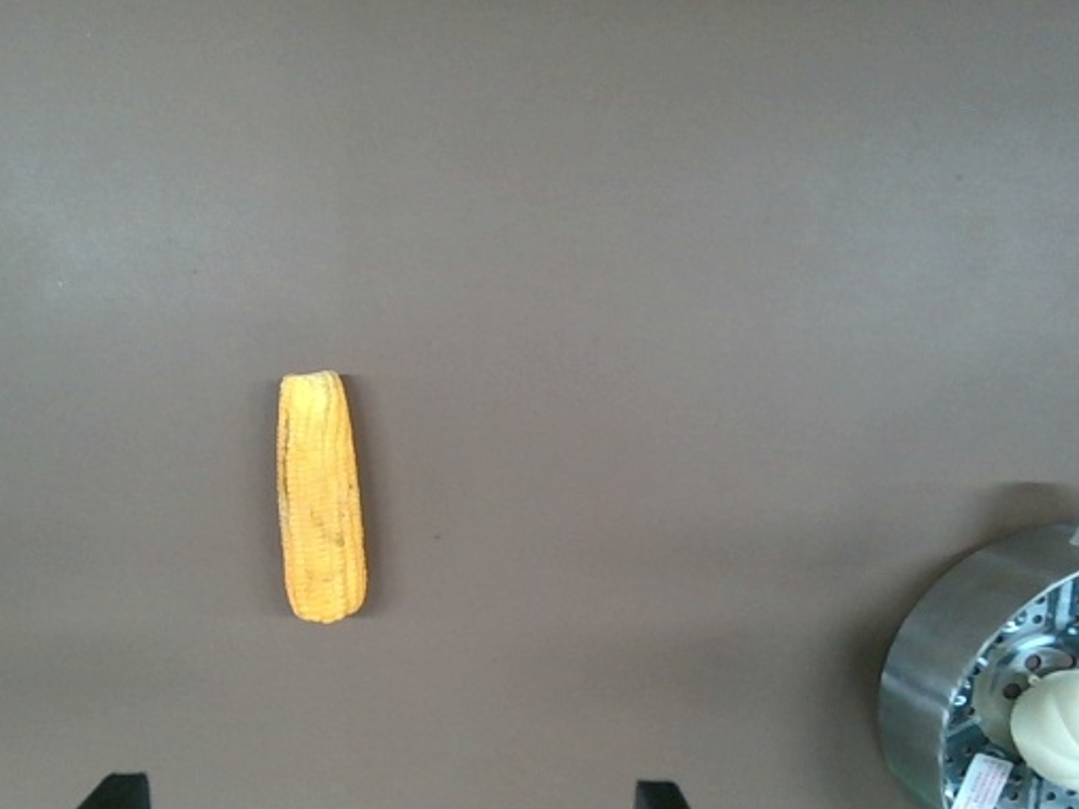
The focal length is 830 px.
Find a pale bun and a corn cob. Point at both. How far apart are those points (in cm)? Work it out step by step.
Pale bun: at (1071, 729), depth ≈ 52.1 cm
Corn cob: at (322, 497), depth ≈ 49.6 cm
Gap in the image plane ≈ 49.6 cm
Depth gap = 52.1 − 49.6 = 2.5 cm
Straight-line distance = √(gap in the image plane² + depth gap²) = √(49.6² + 2.5²) = 49.7 cm
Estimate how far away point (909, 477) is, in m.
0.534
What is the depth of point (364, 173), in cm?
50.4
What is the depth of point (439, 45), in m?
0.491
